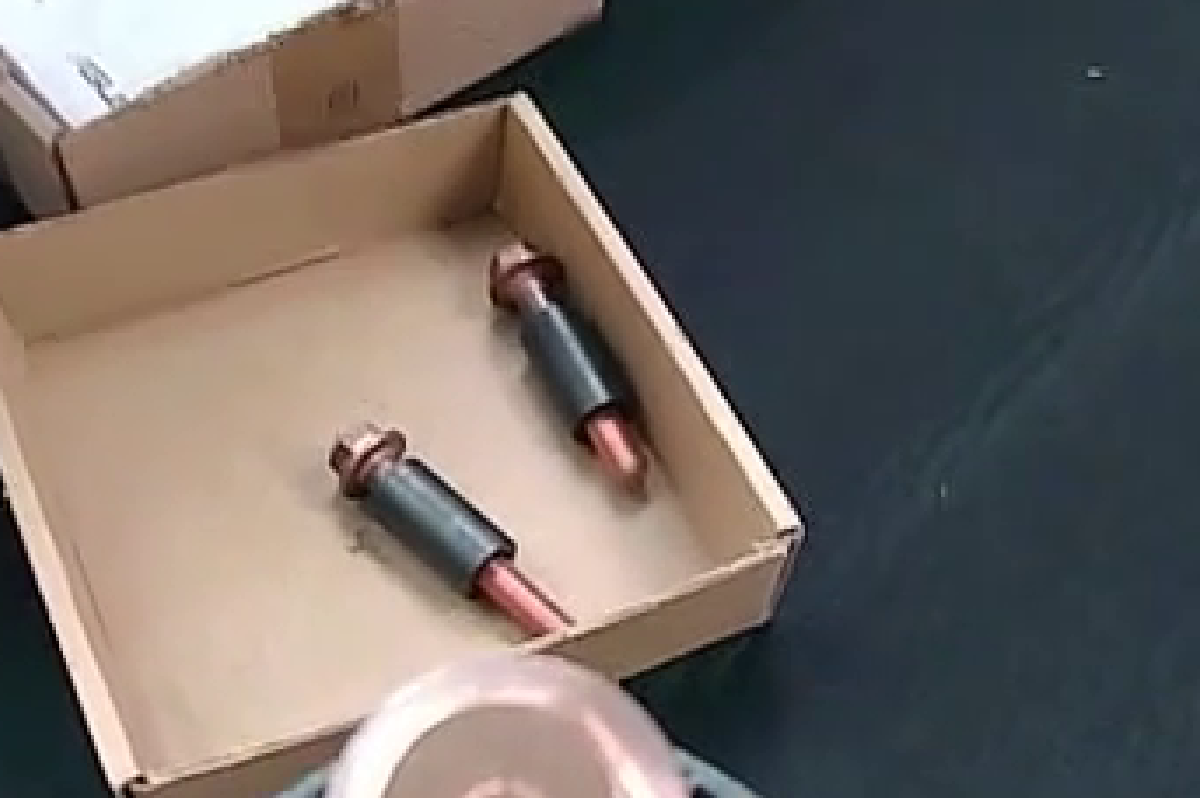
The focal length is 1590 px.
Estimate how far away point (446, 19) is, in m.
0.44
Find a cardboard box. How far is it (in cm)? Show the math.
Position in the image: (173, 344)
Opposite edges: (31, 562), (671, 314)
Apparent size = √((671 − 31)² + (562 − 314)²) = 686 px
Physical size ≈ 15.2 cm
Depth = focal length × physical size ÷ apparent size = 1590 × 15.2 ÷ 686 = 35.2 cm
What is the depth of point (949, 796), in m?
0.36
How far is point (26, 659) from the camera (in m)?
0.35
